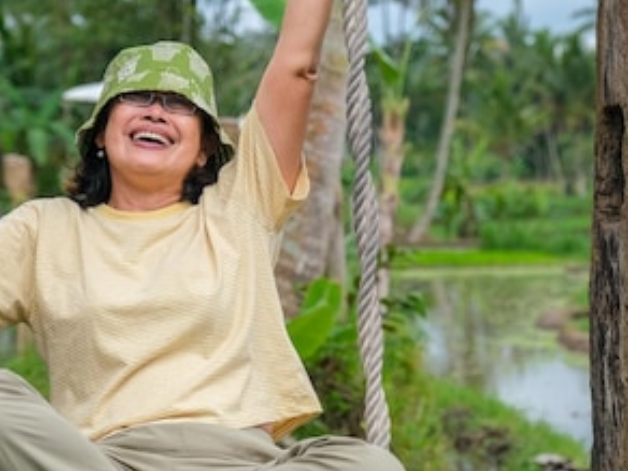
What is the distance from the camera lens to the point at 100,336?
2.85 meters

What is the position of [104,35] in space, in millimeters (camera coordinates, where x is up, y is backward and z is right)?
(3107, -25442, -3254)

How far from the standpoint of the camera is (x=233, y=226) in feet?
9.88

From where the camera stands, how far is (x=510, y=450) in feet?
27.6

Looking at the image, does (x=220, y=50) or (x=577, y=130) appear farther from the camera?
(x=577, y=130)

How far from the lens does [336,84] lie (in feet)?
22.3

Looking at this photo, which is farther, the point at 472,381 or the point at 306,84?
the point at 472,381

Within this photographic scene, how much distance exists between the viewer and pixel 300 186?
309 centimetres

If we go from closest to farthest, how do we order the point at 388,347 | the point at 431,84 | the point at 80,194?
the point at 80,194, the point at 388,347, the point at 431,84

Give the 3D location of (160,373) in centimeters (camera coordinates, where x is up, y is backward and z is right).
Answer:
(-24, -284, -27)

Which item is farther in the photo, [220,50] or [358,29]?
[220,50]

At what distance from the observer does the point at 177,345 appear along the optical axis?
112 inches

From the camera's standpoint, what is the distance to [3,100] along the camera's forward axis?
2387 cm

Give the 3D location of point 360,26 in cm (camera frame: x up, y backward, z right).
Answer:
(36, -287, 8)

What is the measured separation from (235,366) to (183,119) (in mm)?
469

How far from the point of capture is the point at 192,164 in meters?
3.07

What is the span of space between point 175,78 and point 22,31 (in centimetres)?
2062

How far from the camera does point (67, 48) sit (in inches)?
1048

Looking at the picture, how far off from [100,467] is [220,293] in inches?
16.2

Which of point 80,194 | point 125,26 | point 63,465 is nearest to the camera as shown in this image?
point 63,465

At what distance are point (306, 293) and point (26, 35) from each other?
17.7 meters

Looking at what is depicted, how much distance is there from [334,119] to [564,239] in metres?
19.9

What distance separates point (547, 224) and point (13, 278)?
2574cm
